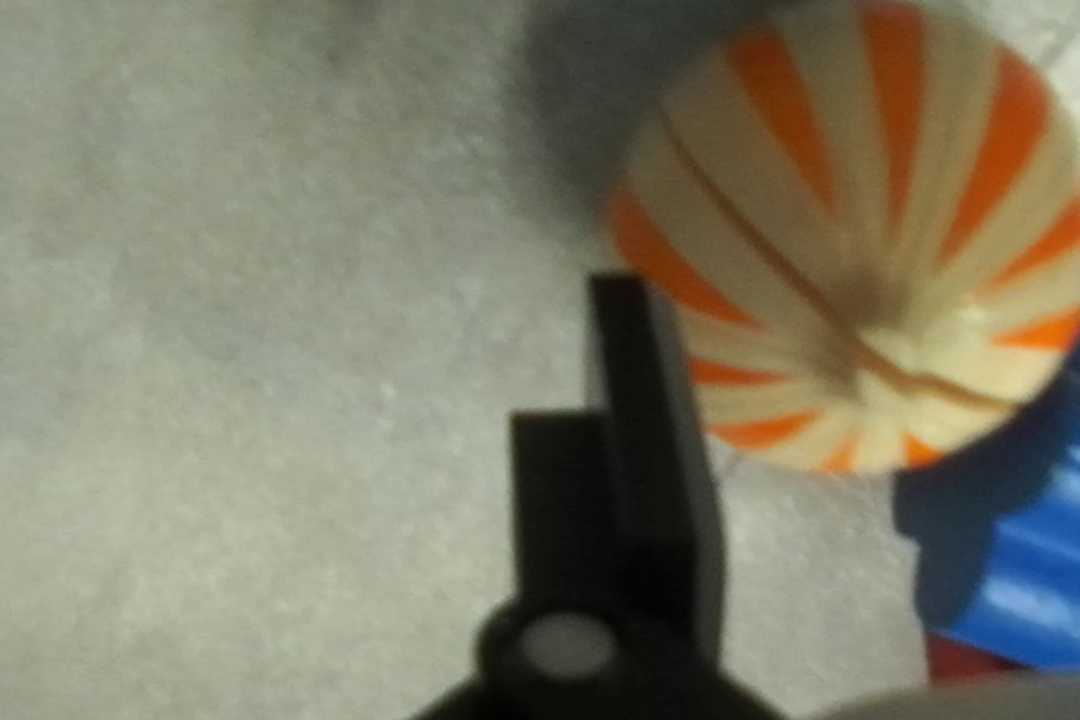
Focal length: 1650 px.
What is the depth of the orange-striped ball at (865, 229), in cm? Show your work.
Real span: about 4.9 cm
Endpoints: (762, 23), (971, 439)
Span in pixels = sqrt((971 - 762)^2 + (439 - 23)^2) = 466 px
Depth = focal length * real span / span in pixels = 1650 * 4.9 / 466 = 17.3 cm
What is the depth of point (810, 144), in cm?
16.4
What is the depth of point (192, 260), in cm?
21.1
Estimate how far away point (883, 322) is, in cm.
16.4
